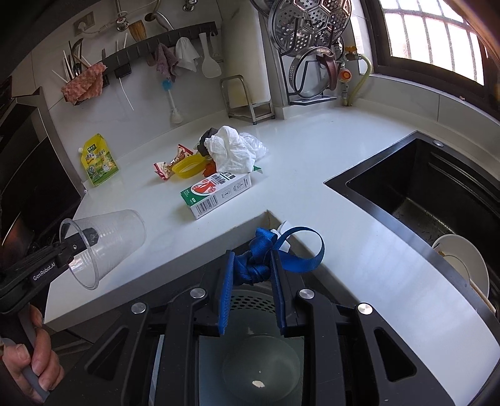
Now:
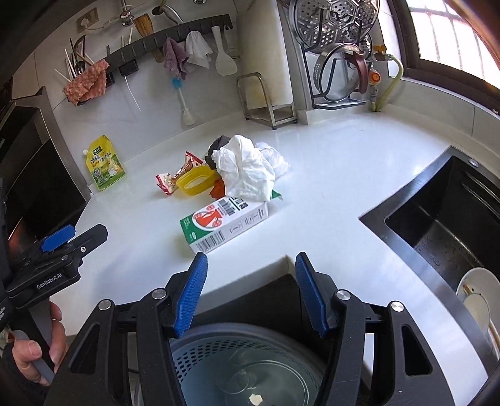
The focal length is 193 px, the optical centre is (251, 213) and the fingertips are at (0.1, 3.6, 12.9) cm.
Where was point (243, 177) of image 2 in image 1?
[230, 157]
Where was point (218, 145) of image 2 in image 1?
[209, 135]
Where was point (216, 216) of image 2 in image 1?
[210, 185]
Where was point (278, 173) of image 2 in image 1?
[258, 155]
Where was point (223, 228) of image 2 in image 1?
[217, 193]
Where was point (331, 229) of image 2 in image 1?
[302, 191]
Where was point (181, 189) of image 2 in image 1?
[176, 173]
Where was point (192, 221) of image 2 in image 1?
[191, 191]
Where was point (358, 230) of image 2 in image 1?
[325, 191]
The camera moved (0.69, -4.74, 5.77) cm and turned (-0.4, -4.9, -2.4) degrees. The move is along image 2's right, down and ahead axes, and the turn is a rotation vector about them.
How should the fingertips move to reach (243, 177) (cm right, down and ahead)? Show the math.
Match in image 1: (230, 157)
Lens distortion: too large to triangulate
Estimated depth ≈ 24.0 cm
Right of the camera = (x - centre x) · depth / focal length = (243 - 251) · 24.0 / 193 = -1.0 cm
Down from the camera = (y - centre y) · depth / focal length = (177 - 213) · 24.0 / 193 = -4.5 cm
Offset = (right, down, depth) - fingertips = (-1.0, -4.5, 24.0) - (0.1, 3.6, 12.9) = (-1.1, -8.1, 11.1) cm
Would the fingertips close on that exact spot? no
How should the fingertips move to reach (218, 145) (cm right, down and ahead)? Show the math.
Match in image 1: (209, 135)
Lens distortion: too large to triangulate
Estimated depth ≈ 29.8 cm
Right of the camera ≈ -5.3 cm
Down from the camera ≈ -11.1 cm
Offset = (right, down, depth) - fingertips = (-5.3, -11.1, 29.8) - (0.1, 3.6, 12.9) = (-5.4, -14.7, 16.9) cm
Would the fingertips close on that exact spot? no
